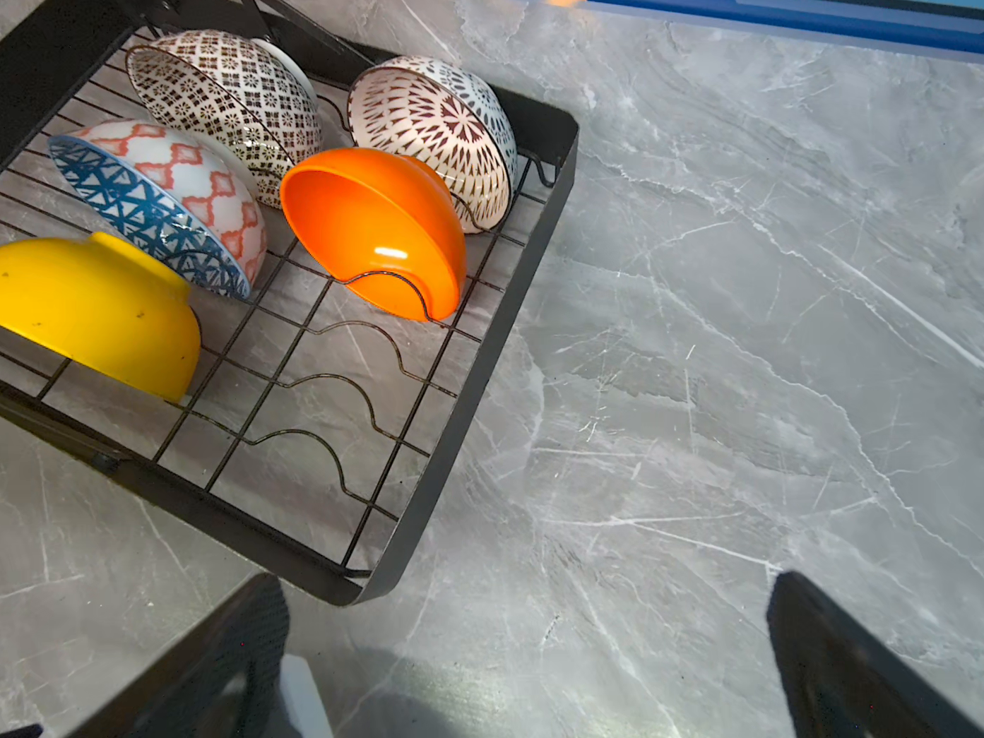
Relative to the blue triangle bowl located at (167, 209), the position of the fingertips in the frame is lower.
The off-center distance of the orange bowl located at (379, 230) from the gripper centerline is 100 mm left.
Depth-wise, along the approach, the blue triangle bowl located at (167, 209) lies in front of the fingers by 184 mm.
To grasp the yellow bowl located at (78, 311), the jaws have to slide left.
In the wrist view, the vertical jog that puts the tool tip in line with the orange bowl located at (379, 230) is 7 mm up.
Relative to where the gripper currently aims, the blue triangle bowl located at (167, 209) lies 195 mm left and 29 mm up.
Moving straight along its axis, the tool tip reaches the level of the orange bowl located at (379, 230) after 228 mm.
